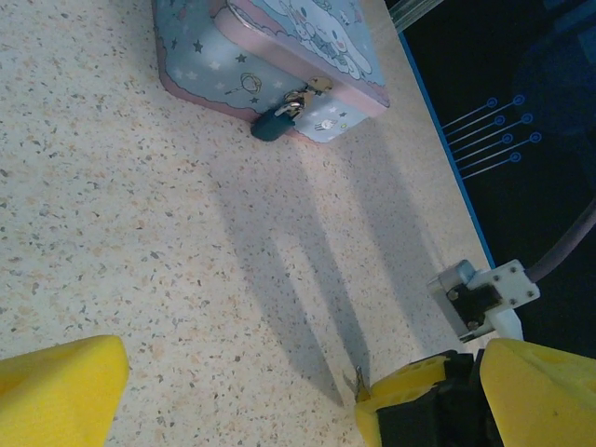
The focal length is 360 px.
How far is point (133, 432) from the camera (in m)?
0.156
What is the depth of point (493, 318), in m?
0.198
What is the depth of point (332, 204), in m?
0.329
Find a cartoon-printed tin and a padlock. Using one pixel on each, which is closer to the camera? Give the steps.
Cartoon-printed tin: at (235, 56), depth ≈ 21.3 cm
Padlock: at (276, 121), depth ≈ 27.0 cm
Depths: 21.3 < 27.0
Answer: cartoon-printed tin
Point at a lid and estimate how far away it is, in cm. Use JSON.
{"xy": [309, 37], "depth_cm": 23.8}
